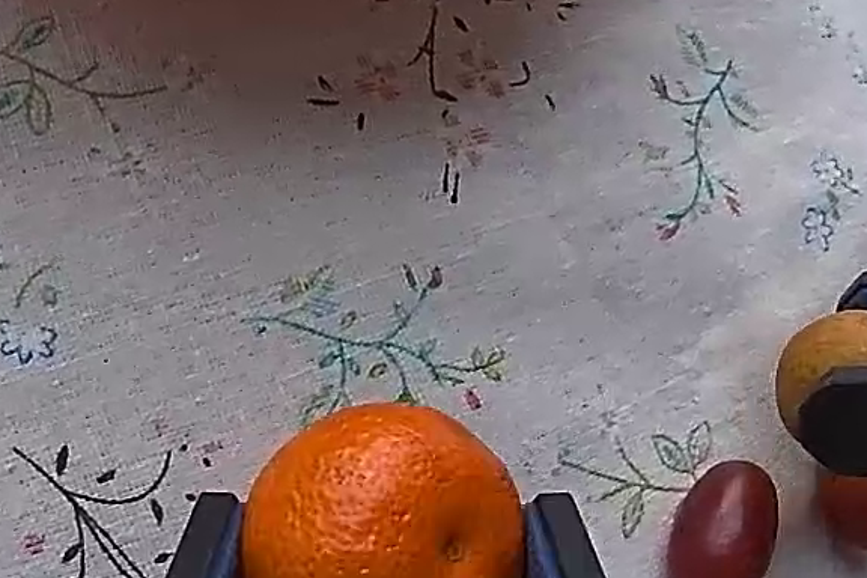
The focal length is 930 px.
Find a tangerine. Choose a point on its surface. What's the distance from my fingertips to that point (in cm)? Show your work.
Where the fingertips would meet: pixel (380, 529), depth: about 13.1 cm
Tangerine: pixel (381, 521), depth: about 10.3 cm
Forward = object depth - fingertip depth = 10.3 - 13.1 = -2.8 cm
Right of the fingertips: about 0.0 cm
Down from the fingertips: about -0.8 cm
Distance = sqrt(forward^2 + right^2 + down^2) = sqrt((-2.8)^2 + 0.0^2 + (-0.8)^2) = 2.9 cm
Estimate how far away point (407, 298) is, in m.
0.155
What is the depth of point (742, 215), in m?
0.182
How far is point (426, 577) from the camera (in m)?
0.103
